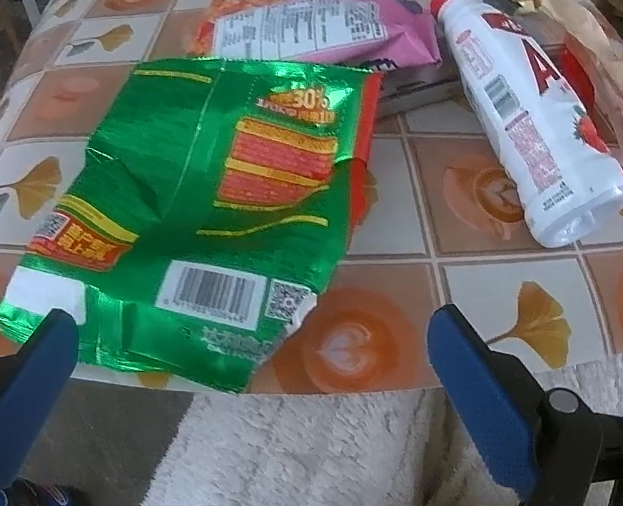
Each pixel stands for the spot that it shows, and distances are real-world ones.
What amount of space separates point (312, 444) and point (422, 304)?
3.49 inches

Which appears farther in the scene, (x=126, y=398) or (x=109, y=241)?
(x=126, y=398)

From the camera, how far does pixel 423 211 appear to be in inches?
9.76

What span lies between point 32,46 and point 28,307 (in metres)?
0.35

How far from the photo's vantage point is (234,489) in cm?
19.9

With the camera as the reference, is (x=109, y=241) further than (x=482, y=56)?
No

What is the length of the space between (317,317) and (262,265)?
4.5cm

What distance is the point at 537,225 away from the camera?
213mm

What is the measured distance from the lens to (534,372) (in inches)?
7.71

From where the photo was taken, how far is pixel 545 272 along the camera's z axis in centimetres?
22.6

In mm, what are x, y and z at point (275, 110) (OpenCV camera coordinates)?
(-21, -84, 252)

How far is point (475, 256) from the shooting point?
231 mm

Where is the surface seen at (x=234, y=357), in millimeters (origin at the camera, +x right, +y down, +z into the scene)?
(-29, 41, 166)

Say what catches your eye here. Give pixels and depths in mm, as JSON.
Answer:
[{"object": "green snack bag", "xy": [210, 195], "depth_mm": 234}, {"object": "table", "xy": [502, 267], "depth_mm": 228}]

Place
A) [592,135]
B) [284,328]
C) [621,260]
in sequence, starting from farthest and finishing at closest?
[621,260] > [592,135] > [284,328]

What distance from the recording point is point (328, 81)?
0.813 feet

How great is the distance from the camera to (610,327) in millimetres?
207

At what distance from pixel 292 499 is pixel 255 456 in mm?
30
